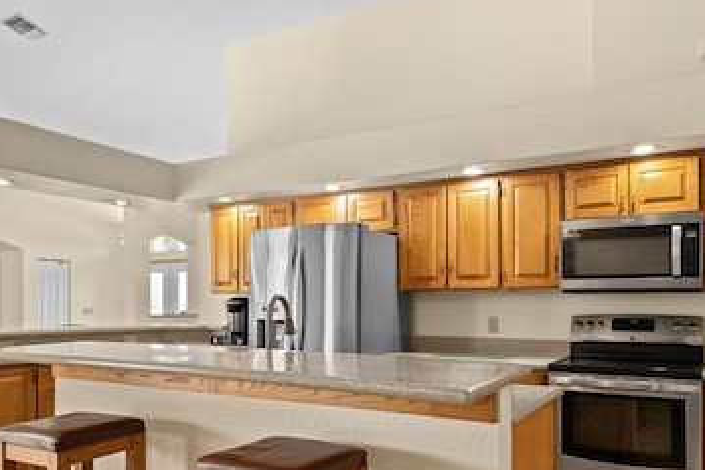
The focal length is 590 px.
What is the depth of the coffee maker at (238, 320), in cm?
468.8
